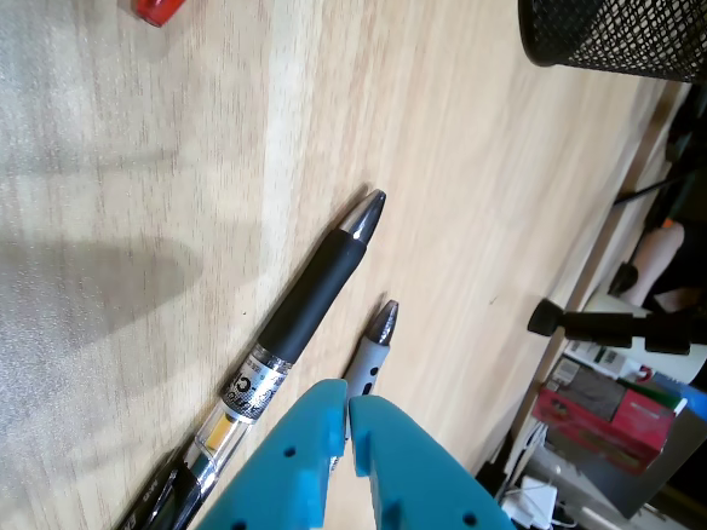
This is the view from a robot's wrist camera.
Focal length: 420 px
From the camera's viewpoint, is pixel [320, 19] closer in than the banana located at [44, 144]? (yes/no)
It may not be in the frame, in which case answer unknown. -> unknown
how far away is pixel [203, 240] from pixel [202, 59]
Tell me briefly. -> My estimate is 0.043 m.
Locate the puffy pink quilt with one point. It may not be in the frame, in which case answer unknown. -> unknown
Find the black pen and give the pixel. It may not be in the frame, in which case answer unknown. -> [303, 310]
